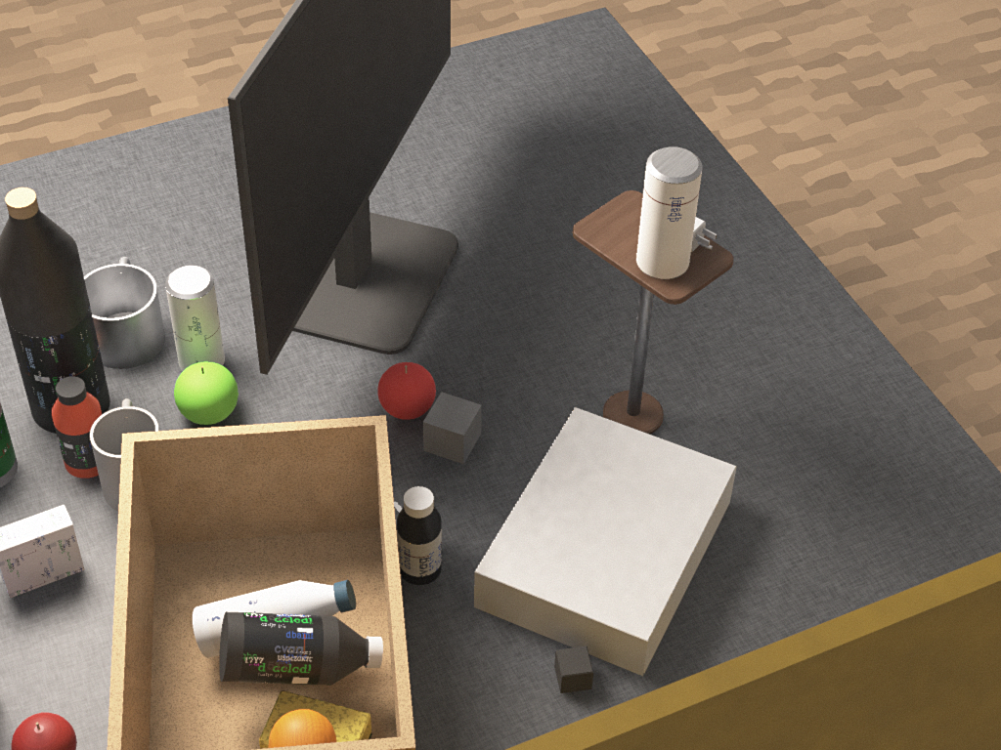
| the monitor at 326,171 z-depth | 1.84 m |
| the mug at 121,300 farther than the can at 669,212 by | 0.38 m |
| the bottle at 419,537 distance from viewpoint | 1.74 m |
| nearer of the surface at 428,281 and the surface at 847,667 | The surface at 847,667 |
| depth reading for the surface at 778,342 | 2.05 m |
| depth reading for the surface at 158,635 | 1.75 m |
